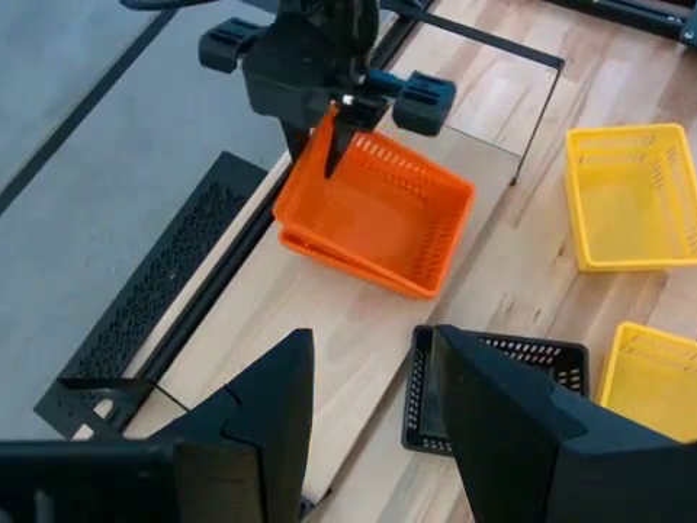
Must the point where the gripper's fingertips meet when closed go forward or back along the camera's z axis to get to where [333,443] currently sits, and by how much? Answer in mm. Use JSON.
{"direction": "forward", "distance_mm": 323}

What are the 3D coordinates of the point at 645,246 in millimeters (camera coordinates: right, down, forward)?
(316, -16, 512)

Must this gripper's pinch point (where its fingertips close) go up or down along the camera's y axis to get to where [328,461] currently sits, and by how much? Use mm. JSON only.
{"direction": "down", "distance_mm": 163}

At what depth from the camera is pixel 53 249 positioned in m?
1.602

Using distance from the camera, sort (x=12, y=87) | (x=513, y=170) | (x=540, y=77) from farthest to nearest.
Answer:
(x=12, y=87) > (x=540, y=77) > (x=513, y=170)

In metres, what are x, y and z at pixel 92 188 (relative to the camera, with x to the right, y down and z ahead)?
(-0.941, -0.269, 1.678)

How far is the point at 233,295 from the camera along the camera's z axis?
1.631 feet

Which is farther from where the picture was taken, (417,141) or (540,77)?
(540,77)

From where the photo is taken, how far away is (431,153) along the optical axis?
0.529 m

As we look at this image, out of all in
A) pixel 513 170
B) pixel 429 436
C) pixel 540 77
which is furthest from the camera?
pixel 540 77

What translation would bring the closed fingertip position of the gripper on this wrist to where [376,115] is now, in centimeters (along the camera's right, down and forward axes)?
(1.5, -12.7, 23.6)

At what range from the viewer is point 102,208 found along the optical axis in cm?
164.1

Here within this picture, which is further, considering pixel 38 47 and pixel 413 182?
pixel 38 47

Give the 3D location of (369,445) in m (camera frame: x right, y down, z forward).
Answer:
(0.020, 0.182, 0.466)

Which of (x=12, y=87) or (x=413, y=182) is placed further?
(x=12, y=87)

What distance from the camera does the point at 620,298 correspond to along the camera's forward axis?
493 mm

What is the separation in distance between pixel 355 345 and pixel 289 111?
238mm

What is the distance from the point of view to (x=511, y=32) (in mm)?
637

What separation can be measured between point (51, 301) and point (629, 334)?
5.465 ft

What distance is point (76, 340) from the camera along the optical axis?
1.467m

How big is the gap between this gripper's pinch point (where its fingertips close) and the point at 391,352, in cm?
35.6

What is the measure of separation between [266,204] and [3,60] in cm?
216.2

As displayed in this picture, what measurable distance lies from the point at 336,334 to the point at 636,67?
1.643 ft

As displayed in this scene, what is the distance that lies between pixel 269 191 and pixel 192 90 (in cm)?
144.2

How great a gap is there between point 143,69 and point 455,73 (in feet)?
5.463

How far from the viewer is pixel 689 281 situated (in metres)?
0.492

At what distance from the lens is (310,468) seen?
42.7 centimetres
